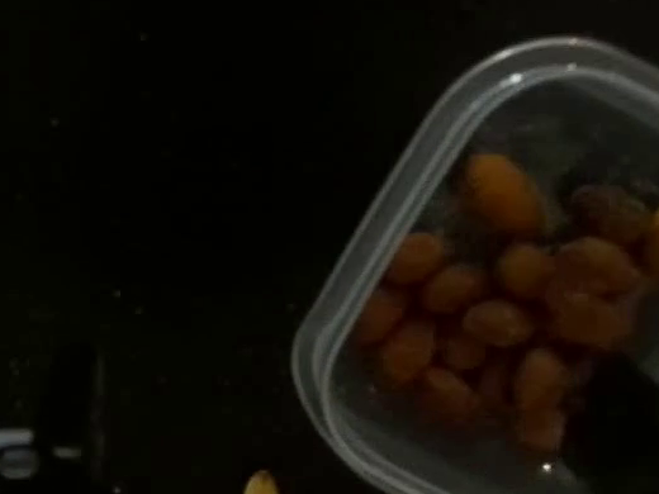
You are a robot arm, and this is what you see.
**Question:** Give me the range from the camera to the point at 428,379.
**Answer:** about 0.212 metres

**Question:** how far is it the point at 412,419 to the point at 276,379
**Answer:** about 0.032 metres

**Question:** Depth to the point at 19,9, please.
**Answer:** about 0.185 metres

**Question:** What depth would a depth sensor at the camera report for the point at 412,419?
**Answer:** about 0.215 metres

**Question:** How far back from the lens is the point at 423,133?
**Answer:** about 0.205 metres

